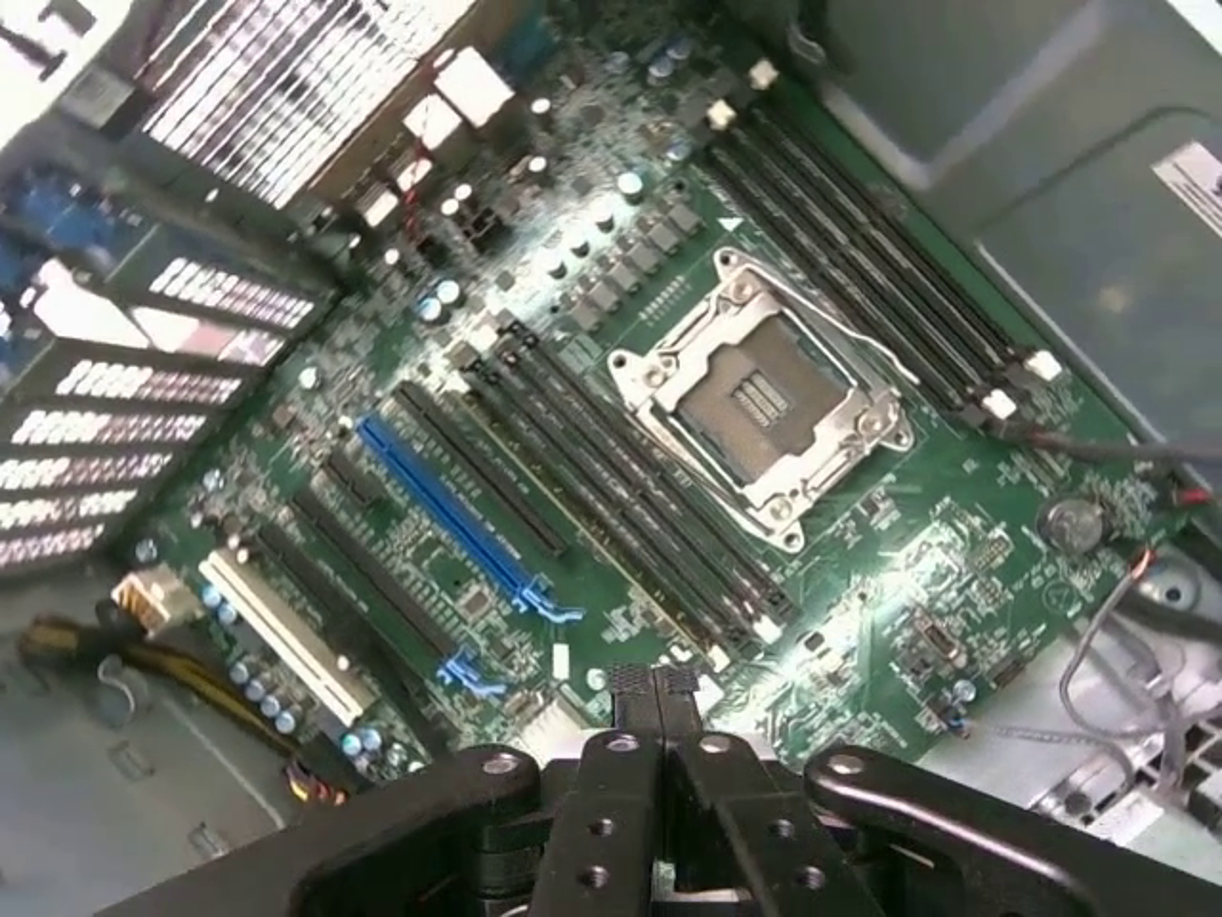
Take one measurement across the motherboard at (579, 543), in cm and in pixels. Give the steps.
Actual size ≈ 30.8 cm
Opposite edges: (352, 761), (922, 216)
Apparent size = √((922 - 352)² + (761 - 216)²) = 789 px
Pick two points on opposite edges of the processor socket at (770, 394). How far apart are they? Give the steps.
Actual size ≈ 8.3 cm
Opposite edges: (692, 312), (845, 473)
Apparent size = √((845 - 692)² + (473 - 312)²) = 222 px
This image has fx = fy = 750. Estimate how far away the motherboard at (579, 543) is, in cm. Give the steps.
Depth = focal length · actual size / apparent size = 750 · 30.8 / 789 = 29.3 cm
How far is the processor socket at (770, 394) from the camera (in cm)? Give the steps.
Depth = focal length · actual size / apparent size = 750 · 8.3 / 222 = 28.0 cm
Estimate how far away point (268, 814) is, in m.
0.281
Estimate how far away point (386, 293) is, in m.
0.297
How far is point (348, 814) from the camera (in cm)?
8.7
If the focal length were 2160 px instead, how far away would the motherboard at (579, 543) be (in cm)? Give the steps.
Depth = focal length · actual size / apparent size = 2160 · 30.8 / 789 = 84.3 cm
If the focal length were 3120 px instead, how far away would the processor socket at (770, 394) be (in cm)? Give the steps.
Depth = focal length · actual size / apparent size = 3120 · 8.3 / 222 = 116.6 cm
